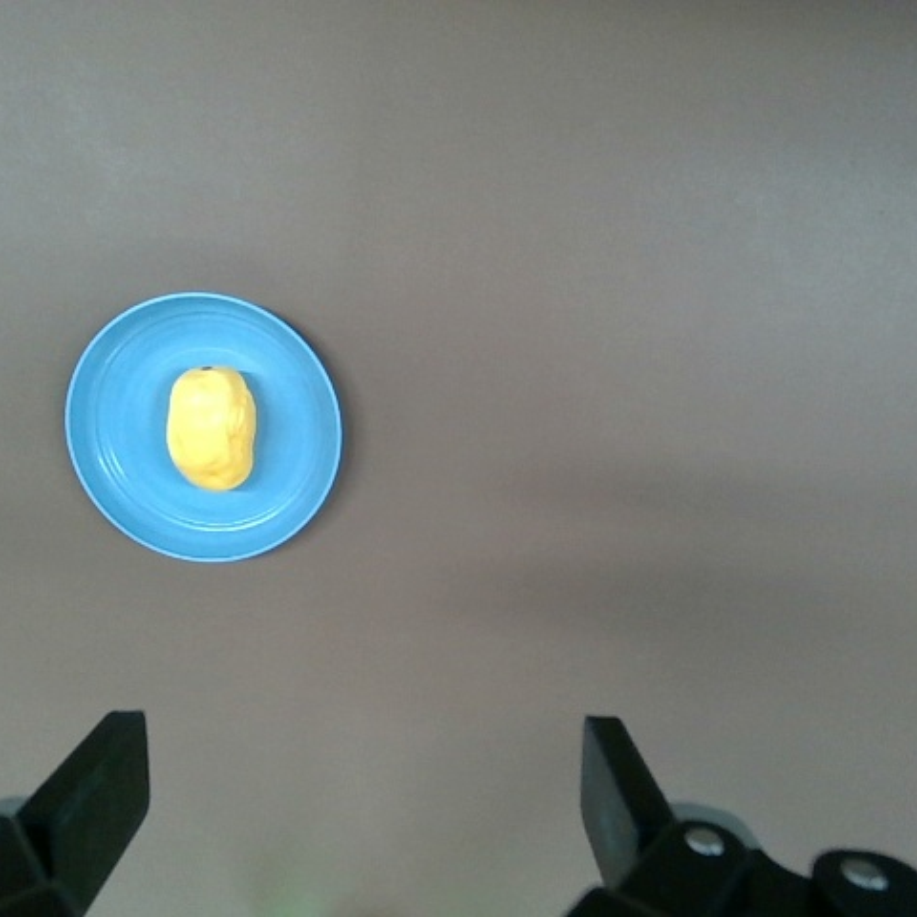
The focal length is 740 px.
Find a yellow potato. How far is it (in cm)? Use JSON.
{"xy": [211, 421], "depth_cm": 50.4}
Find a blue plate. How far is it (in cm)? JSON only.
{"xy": [176, 333], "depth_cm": 53.3}
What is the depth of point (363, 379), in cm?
55.1
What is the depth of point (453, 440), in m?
0.563
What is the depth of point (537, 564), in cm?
58.6
